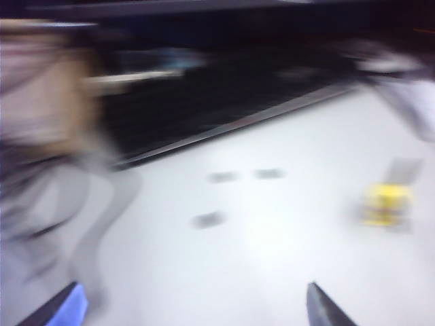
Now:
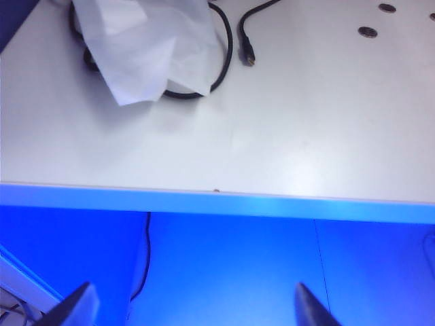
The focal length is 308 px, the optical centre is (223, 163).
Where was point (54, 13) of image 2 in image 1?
out of view
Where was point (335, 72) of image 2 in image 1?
[171, 299]
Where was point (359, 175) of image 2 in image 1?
out of view
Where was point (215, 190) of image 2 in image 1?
out of view
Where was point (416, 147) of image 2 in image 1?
out of view
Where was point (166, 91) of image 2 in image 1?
out of view
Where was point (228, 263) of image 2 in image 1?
out of view
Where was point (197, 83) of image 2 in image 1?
out of view
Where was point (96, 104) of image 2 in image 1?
out of view
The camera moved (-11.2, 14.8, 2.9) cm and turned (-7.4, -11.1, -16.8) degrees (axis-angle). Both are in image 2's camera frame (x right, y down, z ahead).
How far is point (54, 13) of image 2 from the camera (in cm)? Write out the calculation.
Match in image 1: out of view, so can't triangulate
Estimated depth ~ 27.6 cm
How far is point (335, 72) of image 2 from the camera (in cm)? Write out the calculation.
Match in image 1: (171, 299)
Lens distortion: small
Without the rotation = (171, 299) rotated by (7.4, 11.1, 16.8) degrees = (202, 241)
Parallax in y = 241 - 72 = 169 px
Pixels from centre = 241 - 163 = 78 px
Depth = (focal length * move down - pixels from centre * move ahead) / parallax = (308 * 14.8 - 78 * 2.9) / 169 = (4558.4 - 226.2) / 169 = 4332.2 / 169 = 25.6 cm
